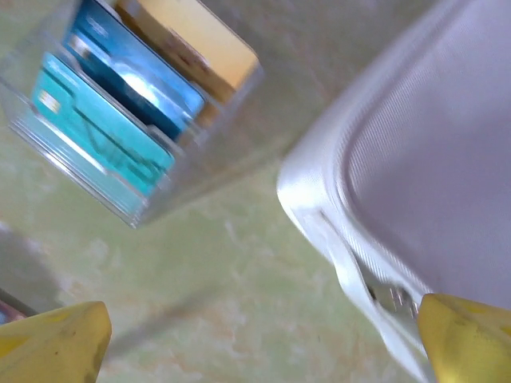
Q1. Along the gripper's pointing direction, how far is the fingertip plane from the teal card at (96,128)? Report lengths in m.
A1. Looks like 0.110 m.

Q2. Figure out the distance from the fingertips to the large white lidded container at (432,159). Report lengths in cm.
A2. Roughly 13.0 cm.

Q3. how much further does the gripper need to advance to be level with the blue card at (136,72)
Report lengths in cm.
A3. Still 11.9 cm.

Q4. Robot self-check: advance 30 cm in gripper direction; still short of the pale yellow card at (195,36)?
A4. no

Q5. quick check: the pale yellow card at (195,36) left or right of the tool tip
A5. Going by the photo, left.

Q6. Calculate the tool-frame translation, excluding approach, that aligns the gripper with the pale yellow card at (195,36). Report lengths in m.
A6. Move 0.038 m left and 0.079 m up.

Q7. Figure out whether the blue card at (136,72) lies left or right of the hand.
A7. I'm going with left.

